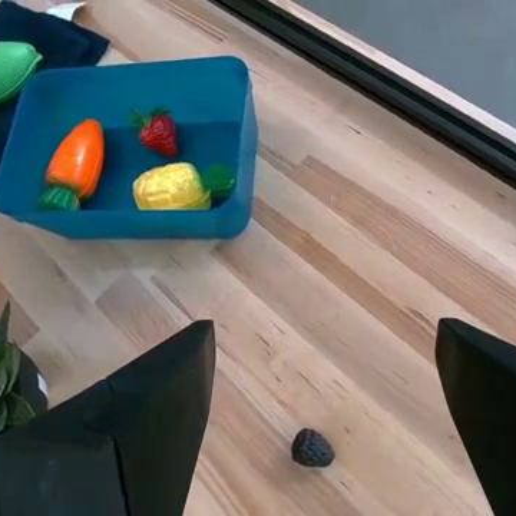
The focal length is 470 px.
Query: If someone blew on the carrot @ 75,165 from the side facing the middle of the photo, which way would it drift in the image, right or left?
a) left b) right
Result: a
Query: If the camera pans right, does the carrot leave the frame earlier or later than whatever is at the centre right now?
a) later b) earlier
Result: b
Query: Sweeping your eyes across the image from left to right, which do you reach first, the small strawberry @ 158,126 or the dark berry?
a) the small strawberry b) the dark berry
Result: a
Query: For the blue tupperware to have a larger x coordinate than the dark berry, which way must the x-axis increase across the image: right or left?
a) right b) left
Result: b
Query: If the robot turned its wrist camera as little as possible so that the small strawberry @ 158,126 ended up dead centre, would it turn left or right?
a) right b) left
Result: b
